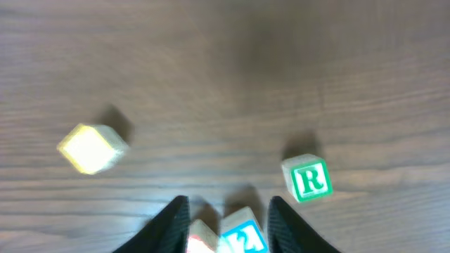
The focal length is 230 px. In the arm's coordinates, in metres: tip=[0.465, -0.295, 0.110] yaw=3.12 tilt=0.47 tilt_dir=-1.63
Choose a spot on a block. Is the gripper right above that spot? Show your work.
Block: pixel (306, 176)
Where the gripper would land: (223, 164)
Offset right in the image: about 0.067 m
Offset up in the image: about -0.005 m
Image right, in the arm's axes = (cos(yaw), sin(yaw)) = (cos(3.12), sin(3.12)) = (-1.000, 0.022)
Image up, in the arm's axes = (-sin(yaw), cos(yaw)) = (-0.022, -1.000)
Move = offset right * image right + offset up * image up = 0.067 * (-1.000, 0.022) + (-0.005) * (-0.022, -1.000) = (-0.067, 0.006) m
New position = tip + move = (0.465, -0.295) + (-0.067, 0.006) = (0.398, -0.289) m
Distance to move = sqrt((-0.067)^2 + 0.006^2) = 0.067 m
Lined up (within 0.02 m)? 0.067 >= 0.02, so no
